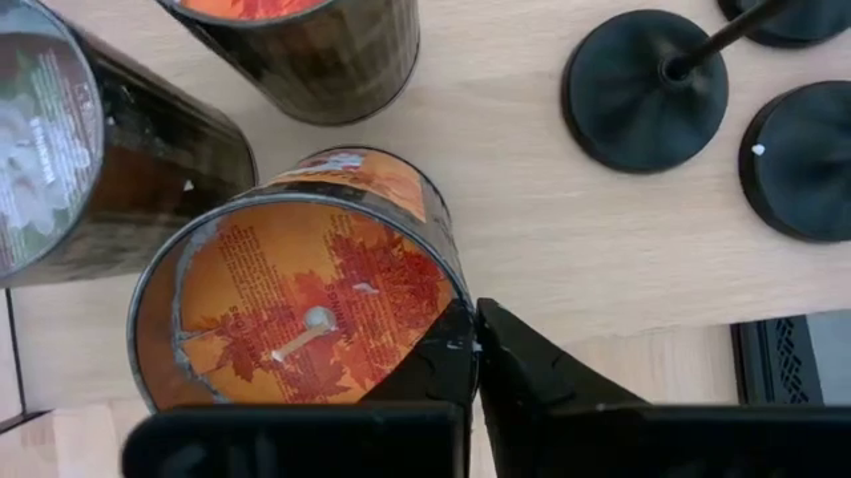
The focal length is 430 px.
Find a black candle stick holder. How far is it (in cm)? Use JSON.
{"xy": [645, 85], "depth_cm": 17.4}
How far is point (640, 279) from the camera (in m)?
0.189
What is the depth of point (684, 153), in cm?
18.2
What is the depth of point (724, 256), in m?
0.189
